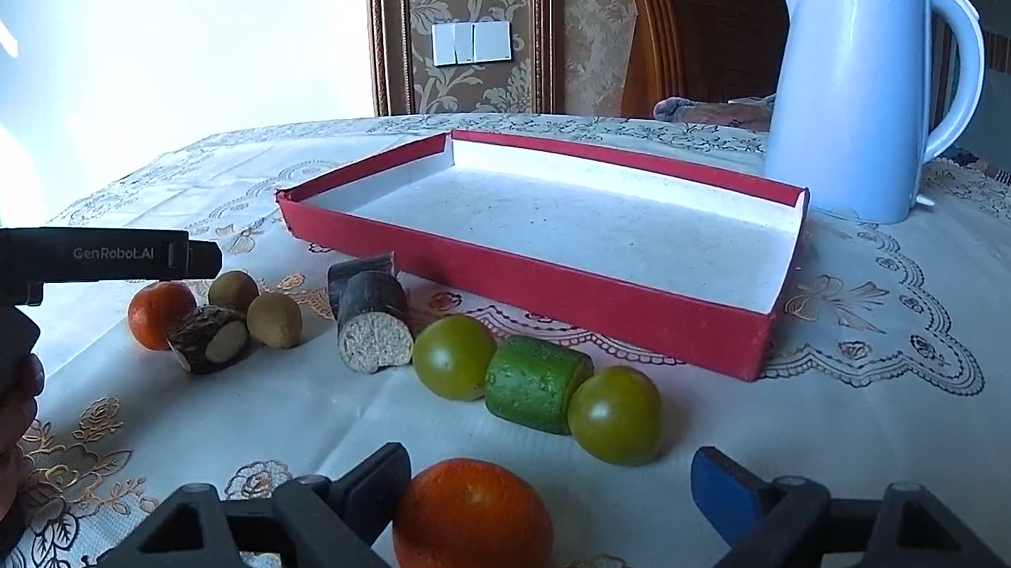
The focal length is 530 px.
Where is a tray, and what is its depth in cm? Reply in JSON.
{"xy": [660, 254], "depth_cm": 31.5}
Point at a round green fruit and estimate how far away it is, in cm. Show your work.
Location: (455, 350)
Opposite edges: (441, 396), (463, 316)
Apparent span = sqrt((463 - 441)^2 + (396 - 316)^2) = 83 px
True span: about 3.3 cm
Distance = focal length * true span / apparent span = 530 * 3.3 / 83 = 21.1 cm
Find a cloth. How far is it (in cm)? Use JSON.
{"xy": [956, 350], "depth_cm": 23.0}
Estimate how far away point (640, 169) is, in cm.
39.2
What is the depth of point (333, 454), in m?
0.181
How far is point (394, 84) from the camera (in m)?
0.950
